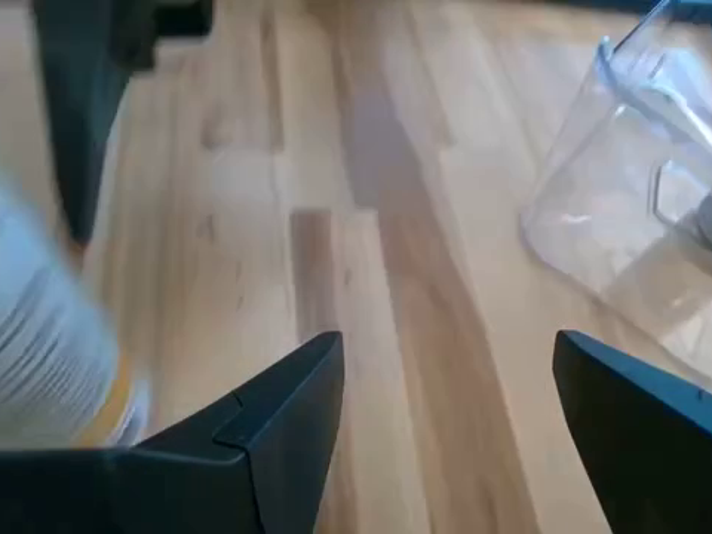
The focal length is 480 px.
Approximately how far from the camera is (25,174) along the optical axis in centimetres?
24.2

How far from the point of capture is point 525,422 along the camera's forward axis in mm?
205

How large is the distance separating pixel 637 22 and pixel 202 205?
1.363ft

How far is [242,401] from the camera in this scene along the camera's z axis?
2.88 inches

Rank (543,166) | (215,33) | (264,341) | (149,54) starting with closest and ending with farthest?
(149,54), (264,341), (543,166), (215,33)

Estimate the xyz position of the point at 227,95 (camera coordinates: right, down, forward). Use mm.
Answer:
(-73, -99, 287)

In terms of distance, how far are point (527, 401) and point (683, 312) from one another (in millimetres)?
99

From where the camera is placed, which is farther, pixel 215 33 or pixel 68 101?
pixel 215 33

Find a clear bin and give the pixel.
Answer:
(654,239)

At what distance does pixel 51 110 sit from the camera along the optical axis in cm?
14.4

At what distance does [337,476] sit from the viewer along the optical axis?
186 millimetres

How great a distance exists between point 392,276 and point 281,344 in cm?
6.2

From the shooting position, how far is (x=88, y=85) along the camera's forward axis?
0.477 feet

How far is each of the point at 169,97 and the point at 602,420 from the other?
0.904 feet

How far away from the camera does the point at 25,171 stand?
24.3 centimetres

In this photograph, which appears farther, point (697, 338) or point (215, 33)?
point (215, 33)

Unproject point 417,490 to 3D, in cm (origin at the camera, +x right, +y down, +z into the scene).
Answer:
(2.4, 8.7, 18.6)

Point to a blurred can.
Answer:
(9, 318)

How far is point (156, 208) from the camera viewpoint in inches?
9.47
